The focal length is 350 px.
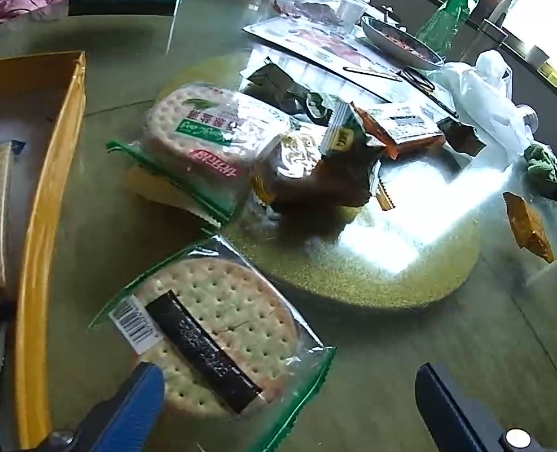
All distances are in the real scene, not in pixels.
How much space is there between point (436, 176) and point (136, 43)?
36.8cm

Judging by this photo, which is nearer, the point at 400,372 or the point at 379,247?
the point at 400,372

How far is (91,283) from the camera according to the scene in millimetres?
178

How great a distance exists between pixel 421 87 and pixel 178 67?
0.36 metres

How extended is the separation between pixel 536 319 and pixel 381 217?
216 millimetres

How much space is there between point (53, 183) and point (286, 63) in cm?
30.0

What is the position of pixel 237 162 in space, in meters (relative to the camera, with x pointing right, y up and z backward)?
(-0.021, 0.033, -0.177)

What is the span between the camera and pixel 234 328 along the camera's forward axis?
0.14 m

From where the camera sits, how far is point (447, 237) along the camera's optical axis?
0.28 meters

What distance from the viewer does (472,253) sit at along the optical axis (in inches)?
10.84

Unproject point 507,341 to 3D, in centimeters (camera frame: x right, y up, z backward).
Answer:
(20.4, -9.6, -24.7)

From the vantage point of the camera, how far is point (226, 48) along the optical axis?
0.36 metres

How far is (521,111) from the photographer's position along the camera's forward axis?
62.4 centimetres

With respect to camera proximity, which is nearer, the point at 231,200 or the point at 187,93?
the point at 231,200

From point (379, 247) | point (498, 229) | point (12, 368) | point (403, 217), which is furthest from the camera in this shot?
point (498, 229)

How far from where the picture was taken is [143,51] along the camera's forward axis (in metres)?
0.34

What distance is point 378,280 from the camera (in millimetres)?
219

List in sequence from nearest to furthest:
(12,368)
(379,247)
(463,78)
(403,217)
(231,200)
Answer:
(12,368) < (231,200) < (379,247) < (403,217) < (463,78)

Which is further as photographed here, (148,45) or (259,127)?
(148,45)

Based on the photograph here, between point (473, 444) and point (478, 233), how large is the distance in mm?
291

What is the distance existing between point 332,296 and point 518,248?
287mm

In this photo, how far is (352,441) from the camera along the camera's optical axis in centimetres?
16.5

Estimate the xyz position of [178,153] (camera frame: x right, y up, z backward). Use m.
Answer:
(-0.051, 0.038, -0.171)
